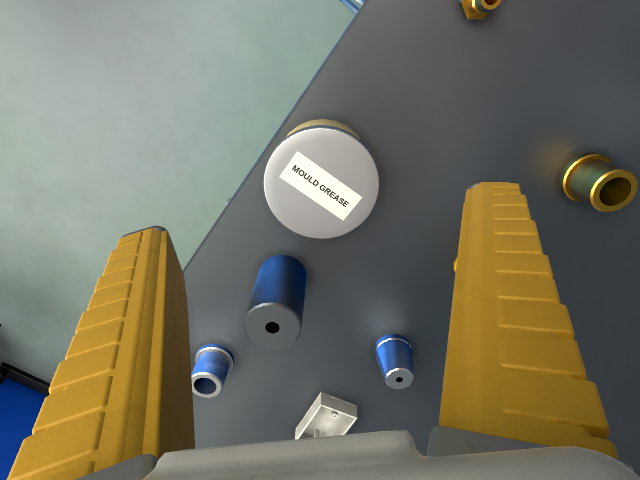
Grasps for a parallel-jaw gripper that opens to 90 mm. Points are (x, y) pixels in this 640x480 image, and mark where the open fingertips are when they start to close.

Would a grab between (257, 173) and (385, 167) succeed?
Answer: Yes

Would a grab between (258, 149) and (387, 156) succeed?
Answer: Yes

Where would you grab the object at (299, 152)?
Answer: [[256, 168], [385, 176]]

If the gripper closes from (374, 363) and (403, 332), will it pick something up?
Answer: Yes

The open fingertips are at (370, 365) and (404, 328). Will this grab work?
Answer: Yes

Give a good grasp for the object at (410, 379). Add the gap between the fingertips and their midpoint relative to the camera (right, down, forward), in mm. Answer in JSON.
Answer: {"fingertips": [[363, 356], [421, 345]], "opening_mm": 52, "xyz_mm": [65, 100, 353]}

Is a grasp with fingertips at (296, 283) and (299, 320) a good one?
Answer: No

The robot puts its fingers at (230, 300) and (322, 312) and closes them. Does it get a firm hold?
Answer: Yes

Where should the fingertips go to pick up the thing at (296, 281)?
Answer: [[236, 293], [318, 308]]

